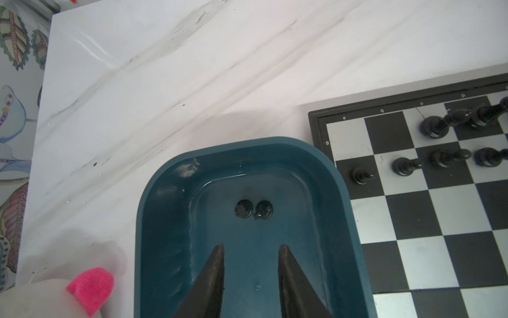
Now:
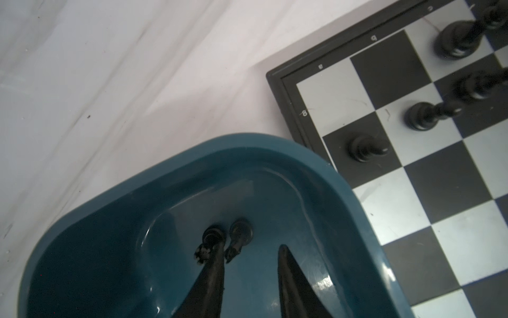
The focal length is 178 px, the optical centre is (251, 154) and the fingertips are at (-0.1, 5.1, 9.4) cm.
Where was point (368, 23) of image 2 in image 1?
[380, 101]
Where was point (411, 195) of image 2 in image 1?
[386, 216]
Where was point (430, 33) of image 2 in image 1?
[418, 118]
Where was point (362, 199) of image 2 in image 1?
[354, 208]
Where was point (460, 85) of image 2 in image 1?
[432, 155]
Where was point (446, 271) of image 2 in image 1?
[401, 276]
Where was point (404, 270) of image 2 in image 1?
[373, 266]
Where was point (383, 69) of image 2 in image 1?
[384, 131]
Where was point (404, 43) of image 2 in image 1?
[401, 119]
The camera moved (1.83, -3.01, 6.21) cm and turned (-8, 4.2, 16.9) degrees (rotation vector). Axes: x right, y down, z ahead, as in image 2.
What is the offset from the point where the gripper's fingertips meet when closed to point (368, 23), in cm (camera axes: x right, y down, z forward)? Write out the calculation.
Match in image 1: (380, 101)
Lens distortion: small
Without the rotation = (380, 101) rotated by (8, -4.2, -16.9) degrees = (344, 41)
Parallax in x = 344 − 368 = -24 px
Pixels from centre = 344 − 251 = 93 px
Depth = (focal length × move right − pixels from centre × move ahead) / parallax = (178 × 1.83 − 93 × 6.21) / (-24) = (325.74 − 577.53) / (-24) = -251.79 / (-24) = 10.5 cm
Right of the camera ≈ 6.9 cm
Down from the camera ≈ -7.2 cm
From the fingertips = (right, down, depth) − fingertips = (6.9, -7.2, 10.5) − (-0.1, 5.1, 9.4) = (7.0, -12.3, 1.1) cm
If I closed now, would that point be between the fingertips? no
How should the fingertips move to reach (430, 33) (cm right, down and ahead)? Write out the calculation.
Match in image 1: (418, 118)
Lens distortion: small
Without the rotation = (418, 118) rotated by (8, -4.2, -16.9) degrees = (383, 49)
Parallax in x = 383 − 430 = -47 px
Pixels from centre = 383 − 251 = 132 px
Depth = (focal length × move right − pixels from centre × move ahead) / parallax = (178 × 1.83 − 132 × 6.21) / (-47) = (325.74 − 819.72) / (-47) = -493.98 / (-47) = 10.5 cm
Right of the camera ≈ 10.6 cm
Down from the camera ≈ -6.7 cm
From the fingertips = (right, down, depth) − fingertips = (10.6, -6.7, 10.5) − (-0.1, 5.1, 9.4) = (10.7, -11.8, 1.1) cm
If I closed now, would that point be between the fingertips? no
